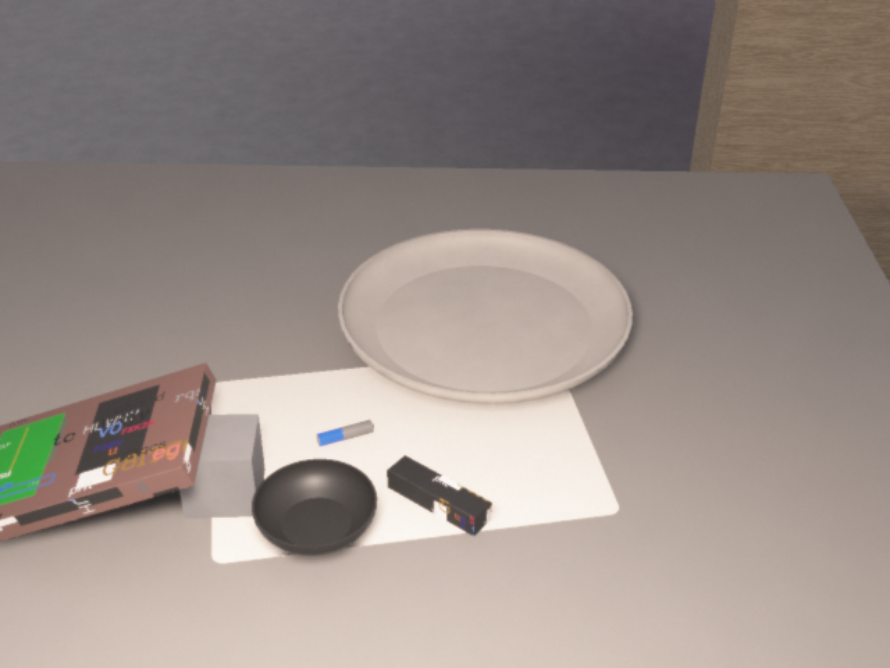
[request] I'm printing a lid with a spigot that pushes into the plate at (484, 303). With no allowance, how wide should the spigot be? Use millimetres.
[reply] 250
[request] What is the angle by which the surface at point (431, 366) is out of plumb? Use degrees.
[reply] 90
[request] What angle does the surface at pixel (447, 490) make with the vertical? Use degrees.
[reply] 90
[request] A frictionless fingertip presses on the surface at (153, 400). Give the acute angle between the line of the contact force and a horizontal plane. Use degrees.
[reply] 71
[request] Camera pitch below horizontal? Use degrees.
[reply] 36
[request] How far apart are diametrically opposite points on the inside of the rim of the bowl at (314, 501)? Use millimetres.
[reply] 83
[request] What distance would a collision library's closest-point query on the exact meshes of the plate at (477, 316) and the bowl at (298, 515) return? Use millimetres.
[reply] 104
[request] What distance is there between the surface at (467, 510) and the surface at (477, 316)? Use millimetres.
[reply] 260
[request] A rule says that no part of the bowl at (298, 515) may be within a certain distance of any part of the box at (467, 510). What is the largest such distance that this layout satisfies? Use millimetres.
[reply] 20
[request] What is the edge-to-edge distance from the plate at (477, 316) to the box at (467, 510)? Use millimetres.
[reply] 73
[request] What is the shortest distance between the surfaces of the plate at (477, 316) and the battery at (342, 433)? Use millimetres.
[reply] 42
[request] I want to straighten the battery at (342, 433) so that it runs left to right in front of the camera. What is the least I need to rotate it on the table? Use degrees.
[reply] 23
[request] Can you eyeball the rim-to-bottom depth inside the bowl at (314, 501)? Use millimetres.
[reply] 21
